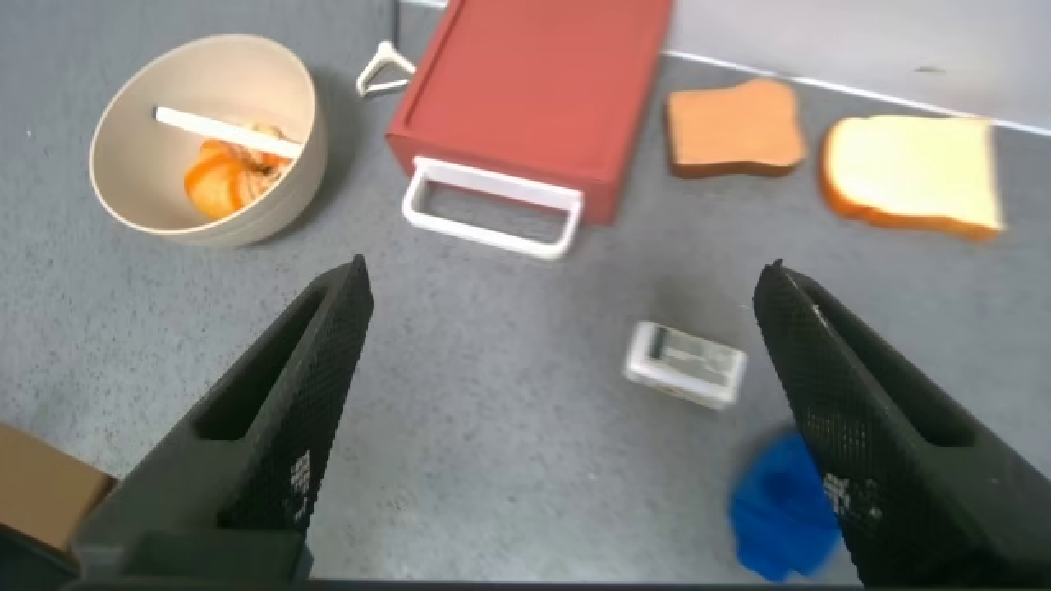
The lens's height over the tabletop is 17.1 inches.
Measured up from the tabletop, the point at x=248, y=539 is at 14.6 inches.
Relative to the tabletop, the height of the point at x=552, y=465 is 0.0 inches.
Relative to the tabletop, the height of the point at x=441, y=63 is 2.8 inches.
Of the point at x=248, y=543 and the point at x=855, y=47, the point at x=248, y=543 is higher.
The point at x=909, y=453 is 13.9 inches above the tabletop.
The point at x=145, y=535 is 14.7 inches above the tabletop.
